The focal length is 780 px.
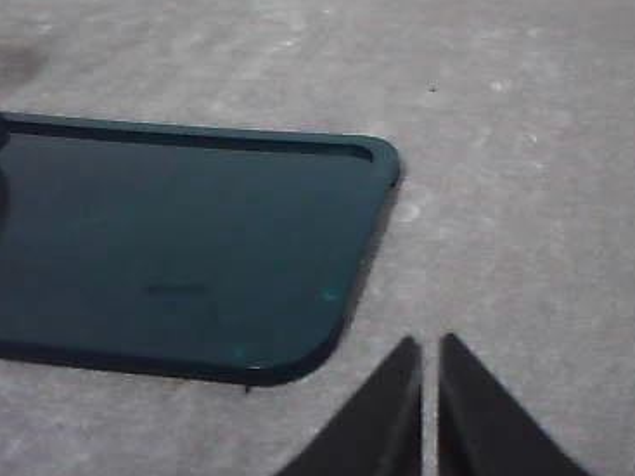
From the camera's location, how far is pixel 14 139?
0.444m

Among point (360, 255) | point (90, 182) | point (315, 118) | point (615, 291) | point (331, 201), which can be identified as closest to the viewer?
point (615, 291)

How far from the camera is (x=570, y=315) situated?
294 mm

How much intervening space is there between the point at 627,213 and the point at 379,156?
122 millimetres

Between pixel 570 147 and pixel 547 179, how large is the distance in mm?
33

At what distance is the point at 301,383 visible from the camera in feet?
0.934

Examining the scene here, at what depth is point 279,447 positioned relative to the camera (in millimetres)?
264

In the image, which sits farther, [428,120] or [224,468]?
[428,120]

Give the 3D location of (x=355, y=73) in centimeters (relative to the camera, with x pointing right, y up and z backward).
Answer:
(2.3, 10.2, -47.9)

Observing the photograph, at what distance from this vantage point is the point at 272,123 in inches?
17.23

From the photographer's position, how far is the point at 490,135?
405 millimetres

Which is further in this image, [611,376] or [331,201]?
[331,201]

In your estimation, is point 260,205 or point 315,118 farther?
point 315,118

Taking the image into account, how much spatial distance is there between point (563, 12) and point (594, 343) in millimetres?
325

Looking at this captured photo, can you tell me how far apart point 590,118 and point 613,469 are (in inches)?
8.83

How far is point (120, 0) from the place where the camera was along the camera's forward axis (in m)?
0.610

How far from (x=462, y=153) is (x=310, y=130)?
8.6 cm

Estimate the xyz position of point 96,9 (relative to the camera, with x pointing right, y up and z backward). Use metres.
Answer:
(-0.164, 0.171, -0.600)

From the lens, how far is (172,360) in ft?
0.963

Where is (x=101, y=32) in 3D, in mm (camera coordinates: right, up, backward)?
(-150, 145, -564)

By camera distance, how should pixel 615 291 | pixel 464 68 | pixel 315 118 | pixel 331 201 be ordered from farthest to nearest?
pixel 464 68 > pixel 315 118 > pixel 331 201 > pixel 615 291

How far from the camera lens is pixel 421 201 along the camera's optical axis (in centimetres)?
36.4

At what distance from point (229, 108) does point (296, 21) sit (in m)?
0.129
